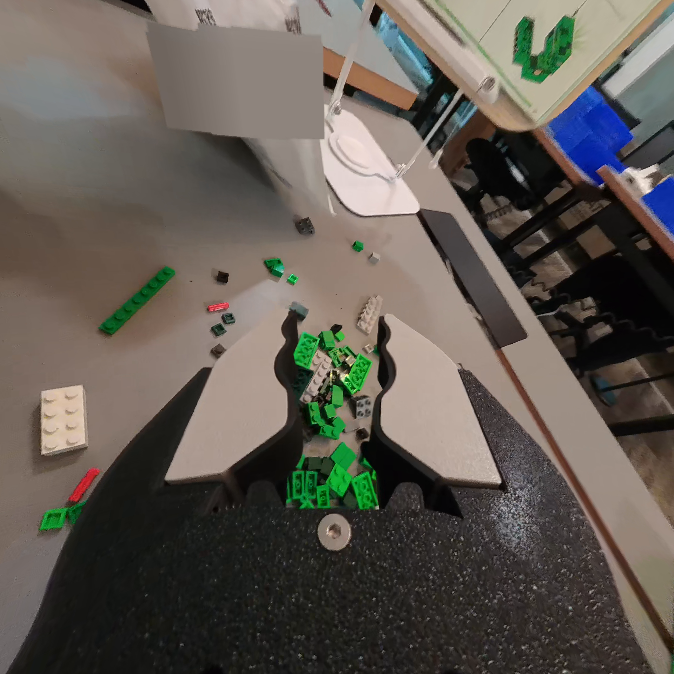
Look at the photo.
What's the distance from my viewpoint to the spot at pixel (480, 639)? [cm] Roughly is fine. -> roughly 4 centimetres
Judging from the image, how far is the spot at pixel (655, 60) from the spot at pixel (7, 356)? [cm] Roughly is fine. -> roughly 424 centimetres
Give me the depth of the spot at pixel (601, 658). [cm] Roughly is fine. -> roughly 4 centimetres
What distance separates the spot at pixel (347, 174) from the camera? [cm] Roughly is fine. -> roughly 40 centimetres
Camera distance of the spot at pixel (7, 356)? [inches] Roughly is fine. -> roughly 6 inches
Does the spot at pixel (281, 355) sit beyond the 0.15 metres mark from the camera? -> nope
